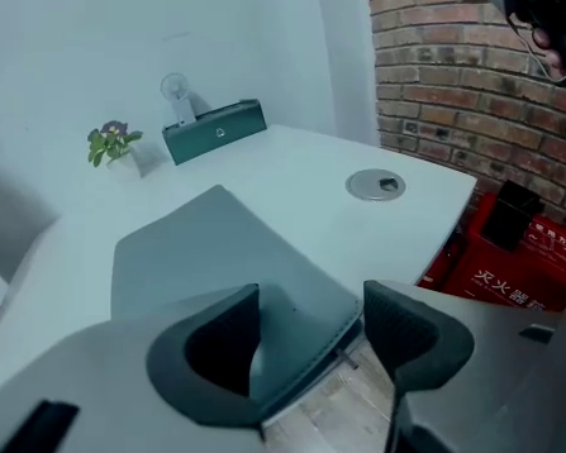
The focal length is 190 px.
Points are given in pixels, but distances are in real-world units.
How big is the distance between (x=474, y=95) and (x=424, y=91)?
0.15 meters

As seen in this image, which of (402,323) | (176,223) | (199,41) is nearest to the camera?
(402,323)

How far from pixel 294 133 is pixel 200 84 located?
312 mm

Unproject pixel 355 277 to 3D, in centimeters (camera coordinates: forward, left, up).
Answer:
(12.3, -4.7, -3.6)

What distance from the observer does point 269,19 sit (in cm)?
37.0

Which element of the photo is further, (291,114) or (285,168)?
(291,114)

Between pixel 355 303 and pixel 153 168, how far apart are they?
514 mm

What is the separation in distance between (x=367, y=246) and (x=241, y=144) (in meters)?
0.36

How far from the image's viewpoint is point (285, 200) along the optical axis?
0.21m

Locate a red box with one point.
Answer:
(529, 254)

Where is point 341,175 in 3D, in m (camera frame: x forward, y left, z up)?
(0.216, -0.070, 0.061)

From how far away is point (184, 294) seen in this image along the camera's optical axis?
12.2cm

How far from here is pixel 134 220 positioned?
0.841 feet

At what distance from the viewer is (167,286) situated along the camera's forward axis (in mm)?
135

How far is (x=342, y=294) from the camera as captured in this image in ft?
0.37

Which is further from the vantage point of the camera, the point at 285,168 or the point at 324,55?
the point at 324,55

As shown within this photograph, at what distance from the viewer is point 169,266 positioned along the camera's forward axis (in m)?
0.16

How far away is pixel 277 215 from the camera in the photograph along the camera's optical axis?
0.19m
